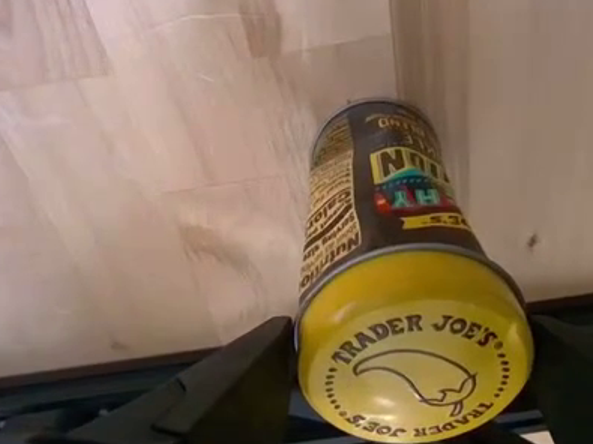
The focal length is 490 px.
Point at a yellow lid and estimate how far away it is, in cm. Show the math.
Location: (416, 338)
Endpoints: (300, 350), (531, 343)
Span in pixels = √((531 - 300)² + (350 - 343)²) = 231 px
Physical span ≈ 4.3 cm
Distance = focal length · physical span / span in pixels = 490 · 4.3 / 231 = 9.1 cm
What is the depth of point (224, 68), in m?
0.159
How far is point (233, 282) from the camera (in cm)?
20.7
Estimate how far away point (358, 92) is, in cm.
16.6
